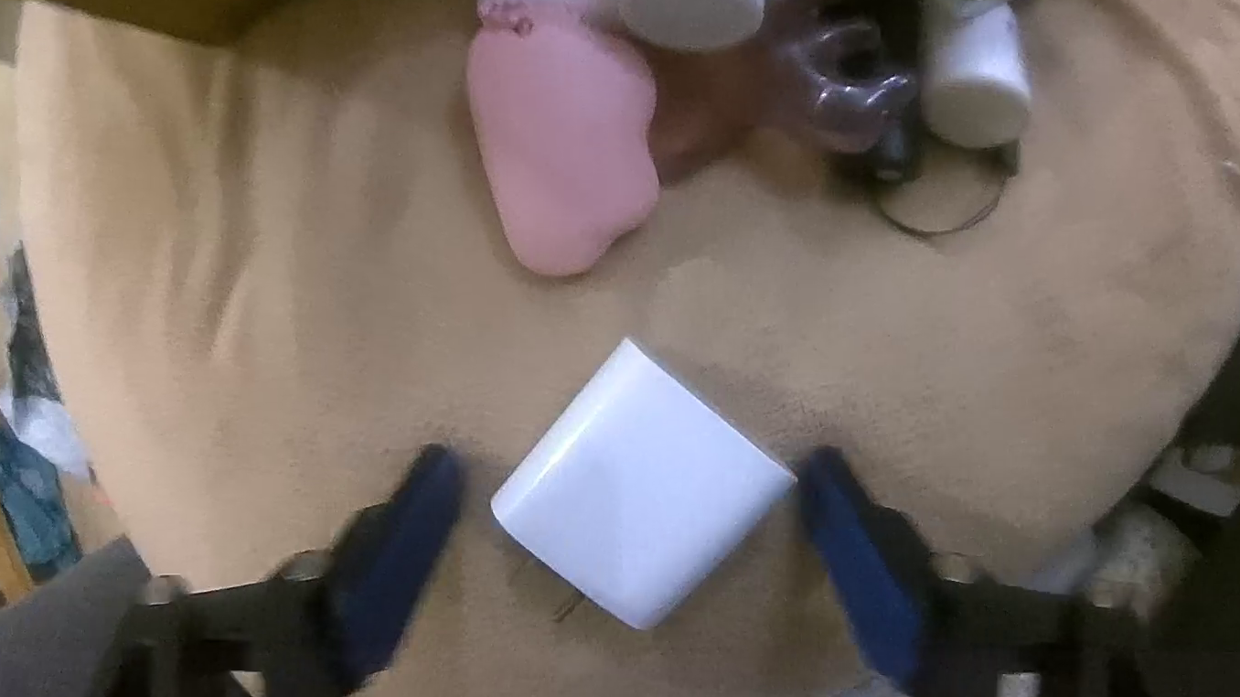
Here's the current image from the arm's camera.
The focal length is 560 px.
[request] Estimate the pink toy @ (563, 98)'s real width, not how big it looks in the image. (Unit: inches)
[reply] Best guess: 1.4 in.
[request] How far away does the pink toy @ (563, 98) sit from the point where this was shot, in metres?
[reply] About 0.105 m.
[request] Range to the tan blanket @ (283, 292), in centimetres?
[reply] Maybe 12.3 cm.
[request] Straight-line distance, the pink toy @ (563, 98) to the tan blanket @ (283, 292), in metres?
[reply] About 0.085 m, straight-line.
